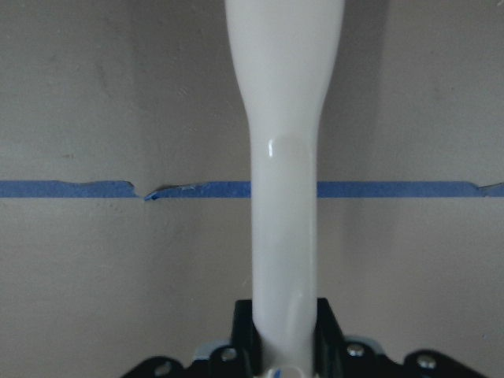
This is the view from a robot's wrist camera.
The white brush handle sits 12.5 cm from the camera.
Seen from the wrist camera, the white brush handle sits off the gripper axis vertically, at 11.2 cm up.
